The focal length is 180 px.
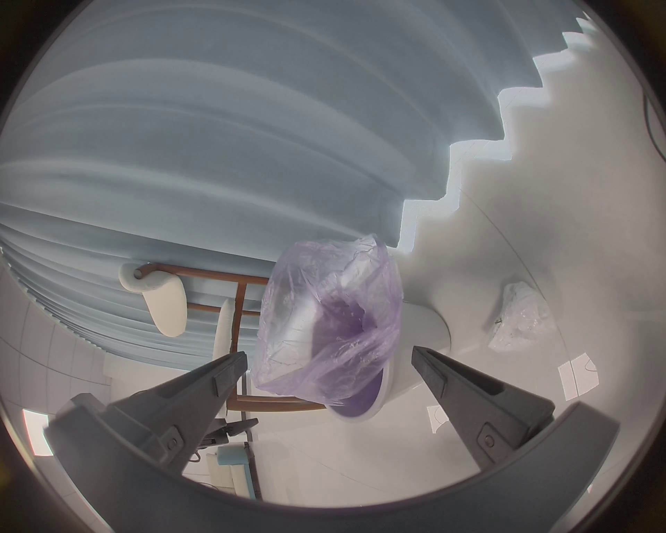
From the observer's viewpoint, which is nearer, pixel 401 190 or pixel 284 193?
pixel 284 193

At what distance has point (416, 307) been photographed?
36.1 cm

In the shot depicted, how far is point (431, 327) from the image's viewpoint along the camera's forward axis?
1.034 feet

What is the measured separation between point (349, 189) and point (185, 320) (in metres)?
0.817

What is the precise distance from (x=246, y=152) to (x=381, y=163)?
10.63 inches

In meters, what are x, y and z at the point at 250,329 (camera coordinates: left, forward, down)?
(0.447, 0.902, 0.344)

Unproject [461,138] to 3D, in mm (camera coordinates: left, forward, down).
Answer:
(-325, 330, -321)

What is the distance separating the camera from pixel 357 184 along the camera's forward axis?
396mm

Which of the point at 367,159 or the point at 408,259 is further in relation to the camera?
the point at 408,259

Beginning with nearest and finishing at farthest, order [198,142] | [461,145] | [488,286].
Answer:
[198,142]
[488,286]
[461,145]

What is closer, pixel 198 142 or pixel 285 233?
pixel 198 142

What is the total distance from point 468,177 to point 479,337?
36.4 cm

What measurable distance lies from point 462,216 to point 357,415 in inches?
17.78

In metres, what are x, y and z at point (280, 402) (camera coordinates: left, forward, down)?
(0.133, 0.378, 0.344)

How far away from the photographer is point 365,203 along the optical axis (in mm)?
414

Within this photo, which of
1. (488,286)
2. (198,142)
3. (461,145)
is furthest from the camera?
(461,145)

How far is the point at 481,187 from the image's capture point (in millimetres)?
314

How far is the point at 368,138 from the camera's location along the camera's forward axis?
0.893 ft

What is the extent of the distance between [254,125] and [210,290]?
642 mm

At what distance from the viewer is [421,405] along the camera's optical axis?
1.131ft

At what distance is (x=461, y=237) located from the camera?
1.164ft

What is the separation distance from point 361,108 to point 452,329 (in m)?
0.452

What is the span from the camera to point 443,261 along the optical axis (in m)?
0.388
